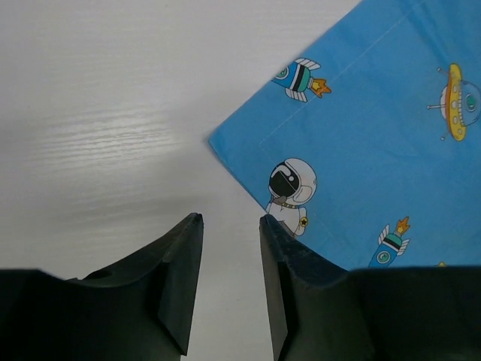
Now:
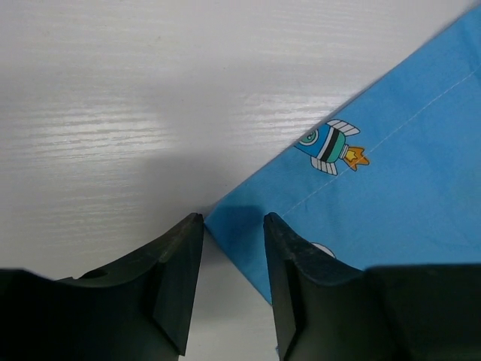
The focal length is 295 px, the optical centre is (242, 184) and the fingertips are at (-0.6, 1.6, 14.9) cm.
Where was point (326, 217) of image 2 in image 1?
[302, 136]
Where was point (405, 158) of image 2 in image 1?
[360, 87]
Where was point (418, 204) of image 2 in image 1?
[375, 123]
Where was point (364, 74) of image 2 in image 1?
[320, 23]
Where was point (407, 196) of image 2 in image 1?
[365, 117]
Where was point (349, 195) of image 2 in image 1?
[318, 118]
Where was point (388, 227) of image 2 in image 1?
[352, 143]
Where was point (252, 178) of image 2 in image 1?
[243, 107]
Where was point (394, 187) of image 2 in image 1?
[354, 110]
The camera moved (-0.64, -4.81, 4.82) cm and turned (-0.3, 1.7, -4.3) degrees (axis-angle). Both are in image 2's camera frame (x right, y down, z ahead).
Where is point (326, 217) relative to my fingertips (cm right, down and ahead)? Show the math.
Same point in image 1: (302, 136)
Lens distortion: small
Corrected for the turn = (302, 136) rotated by (0.3, -1.7, 4.3) degrees = (296, 139)
Shift in y = 139 - 217 = -78 px
Pixels from centre = 139 - 184 = -45 px
Depth = (focal length × move down - pixels from centre × move ahead) / shift = (295 × (-4.81) - (-45) × 4.82) / (-78) = (-1418.95 - (-216.9)) / (-78) = -1202.05 / (-78) = 15.4 cm
Right of the camera = (x - centre x) × depth / focal length = (326 - 242) × 15.4 / 295 = 4.4 cm
Down from the camera = (y - centre y) × depth / focal length = (217 - 184) × 15.4 / 295 = 1.7 cm
From the fingertips = (right, down, depth) - fingertips = (4.4, 1.7, 15.4) - (-0.6, 1.6, 14.9) = (5.0, 0.1, 0.5) cm
Between the fingers? maybe
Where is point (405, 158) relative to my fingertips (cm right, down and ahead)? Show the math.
Same point in image 1: (360, 87)
Lens distortion: small
Corrected for the turn = (360, 87) rotated by (0.3, -1.7, 4.3) degrees = (357, 95)
Shift in y = 95 - 158 = -63 px
Pixels from centre = 95 - 184 = -89 px
Depth = (focal length × move down - pixels from centre × move ahead) / shift = (295 × (-4.81) - (-89) × 4.82) / (-63) = (-1418.95 - (-428.98)) / (-63) = -989.97 / (-63) = 15.7 cm
Right of the camera = (x - centre x) × depth / focal length = (405 - 242) × 15.7 / 295 = 8.7 cm
Down from the camera = (y - centre y) × depth / focal length = (158 - 184) × 15.7 / 295 = -1.4 cm
From the fingertips = (right, down, depth) - fingertips = (8.7, -1.4, 15.7) - (-0.6, 1.6, 14.9) = (9.3, -3.0, 0.8) cm
Between the fingers? no
